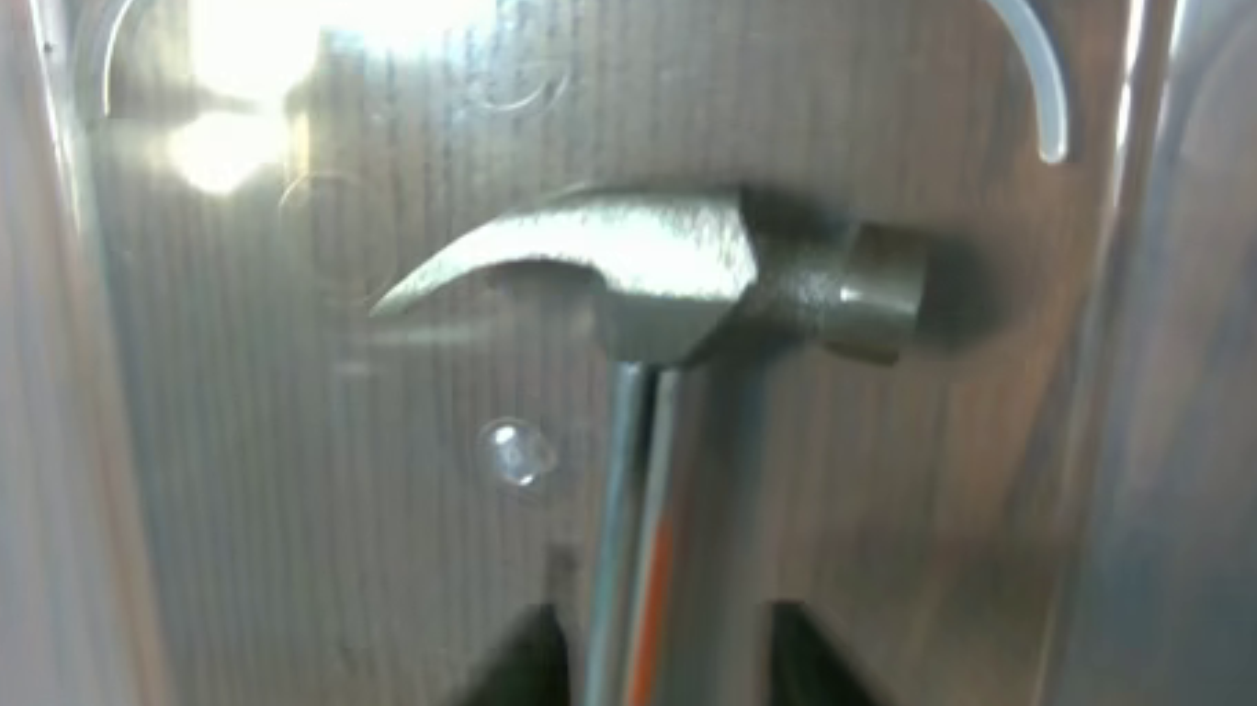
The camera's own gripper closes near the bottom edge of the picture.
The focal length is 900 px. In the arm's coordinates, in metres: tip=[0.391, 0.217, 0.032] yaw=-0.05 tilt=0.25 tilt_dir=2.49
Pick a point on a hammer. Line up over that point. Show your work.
Hammer: pixel (707, 271)
Spot straight below the gripper: (721, 506)
Gap right in the picture ≈ 0.000 m
Gap up in the picture ≈ 0.038 m
Picture right, in the arm's axes = (cos(yaw), sin(yaw)) = (cos(-0.05), sin(-0.05)) = (0.999, -0.050)
Picture up, in the arm's axes = (-sin(yaw), cos(yaw)) = (0.050, 0.999)
Move = gap right * picture right + gap up * picture up = 0.000 * (0.999, -0.050) + 0.038 * (0.050, 0.999) = (0.002, 0.038) m
Target = tip + move = (0.391, 0.217) + (0.002, 0.038) = (0.393, 0.255) m
Distance to move = sqrt(0.002^2 + 0.038^2) = 0.038 m
Lined up already (within 0.02 m)? 0.038 >= 0.02, so no
